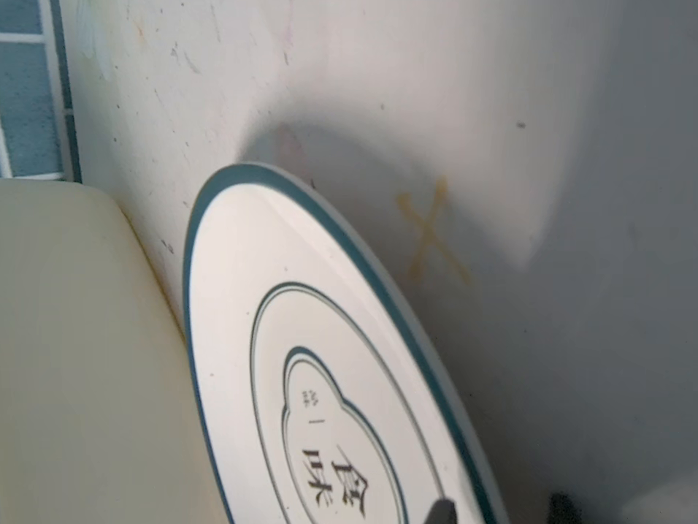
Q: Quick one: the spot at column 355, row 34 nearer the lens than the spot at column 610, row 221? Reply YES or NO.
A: NO
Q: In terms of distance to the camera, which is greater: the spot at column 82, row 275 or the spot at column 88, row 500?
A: spot at column 82, row 275
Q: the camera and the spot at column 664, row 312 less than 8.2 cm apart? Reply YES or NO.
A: YES
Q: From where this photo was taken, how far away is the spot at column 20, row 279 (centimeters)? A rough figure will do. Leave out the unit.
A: 30
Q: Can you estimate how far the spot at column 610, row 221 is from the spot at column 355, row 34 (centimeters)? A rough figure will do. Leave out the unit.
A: 7
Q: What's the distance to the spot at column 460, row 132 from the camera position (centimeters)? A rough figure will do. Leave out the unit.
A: 9
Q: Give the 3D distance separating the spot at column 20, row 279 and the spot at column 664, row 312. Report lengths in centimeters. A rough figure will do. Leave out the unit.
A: 31
